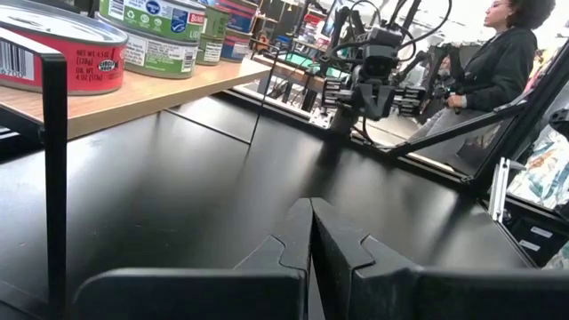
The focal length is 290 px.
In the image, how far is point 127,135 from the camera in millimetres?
443

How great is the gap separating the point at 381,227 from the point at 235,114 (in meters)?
0.413

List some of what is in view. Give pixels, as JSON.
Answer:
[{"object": "person", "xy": [498, 61]}]

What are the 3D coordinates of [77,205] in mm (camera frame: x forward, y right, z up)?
(292, -214, -44)

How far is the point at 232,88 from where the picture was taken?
80.9 cm

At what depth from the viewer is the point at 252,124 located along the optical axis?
2.122 feet

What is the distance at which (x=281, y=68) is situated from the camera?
1820mm

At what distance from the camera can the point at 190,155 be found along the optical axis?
0.450 metres

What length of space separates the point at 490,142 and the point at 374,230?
509 mm

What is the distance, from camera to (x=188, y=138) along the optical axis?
0.496 meters

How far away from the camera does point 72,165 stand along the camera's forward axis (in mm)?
344

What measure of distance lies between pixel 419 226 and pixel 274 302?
493mm

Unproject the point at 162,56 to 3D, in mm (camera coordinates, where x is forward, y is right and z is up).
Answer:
(244, -105, 91)

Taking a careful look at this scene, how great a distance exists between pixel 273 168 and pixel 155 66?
0.281 metres

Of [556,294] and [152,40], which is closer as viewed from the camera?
[556,294]

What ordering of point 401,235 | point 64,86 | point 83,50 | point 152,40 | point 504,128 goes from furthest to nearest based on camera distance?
point 504,128
point 401,235
point 152,40
point 83,50
point 64,86

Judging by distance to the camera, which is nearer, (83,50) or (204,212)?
(83,50)

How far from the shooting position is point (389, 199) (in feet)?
1.714
